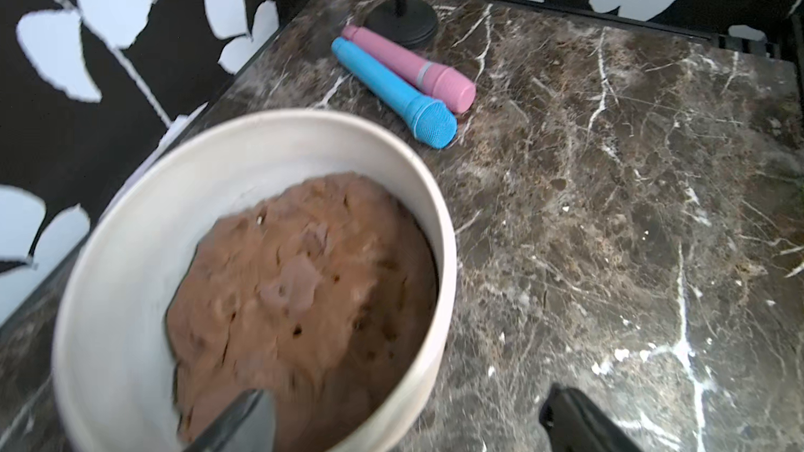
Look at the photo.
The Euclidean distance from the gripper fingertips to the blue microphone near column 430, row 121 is 14 in.
